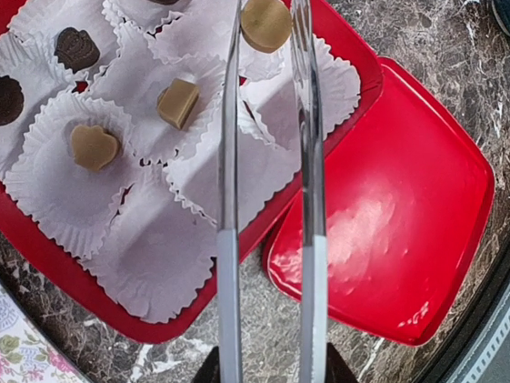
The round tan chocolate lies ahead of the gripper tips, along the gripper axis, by 7.2 cm.
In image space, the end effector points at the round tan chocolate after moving up.
